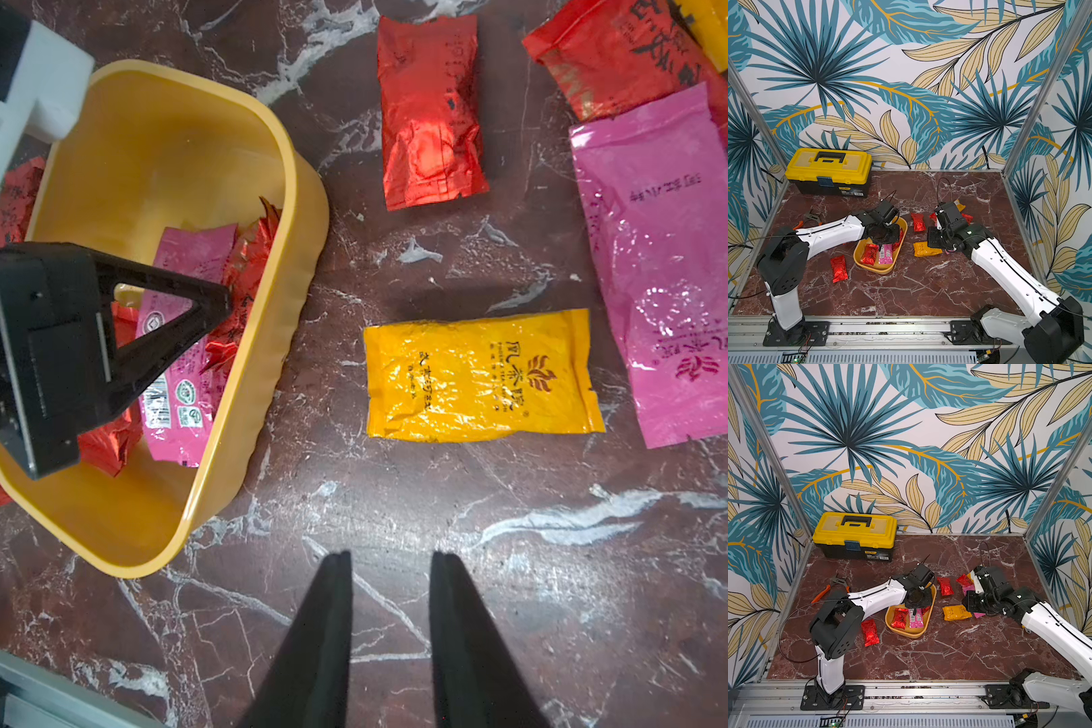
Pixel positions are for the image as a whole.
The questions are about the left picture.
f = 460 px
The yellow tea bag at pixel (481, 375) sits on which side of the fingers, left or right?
Right for the yellow tea bag at pixel (481, 375).
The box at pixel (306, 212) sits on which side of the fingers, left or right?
Left for the box at pixel (306, 212).
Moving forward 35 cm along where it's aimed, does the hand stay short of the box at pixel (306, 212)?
No
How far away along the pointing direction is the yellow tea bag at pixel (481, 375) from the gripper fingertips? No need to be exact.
12 cm along the approach axis.
